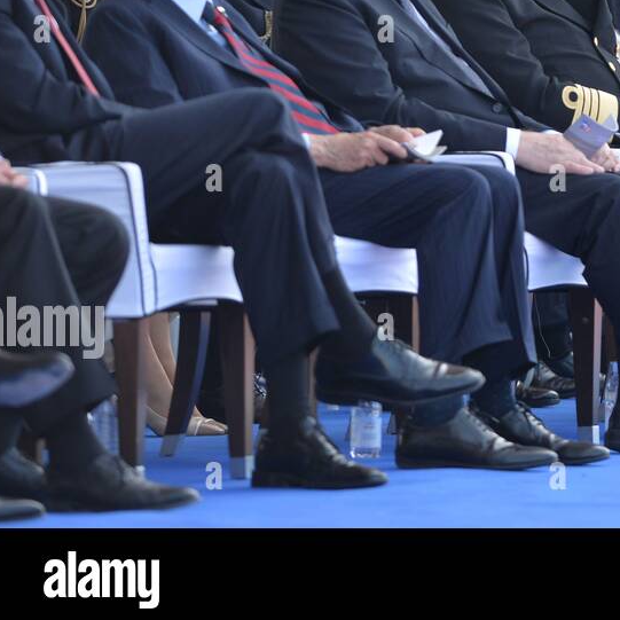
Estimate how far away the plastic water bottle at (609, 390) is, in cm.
1114.8
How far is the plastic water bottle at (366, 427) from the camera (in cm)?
1000.8
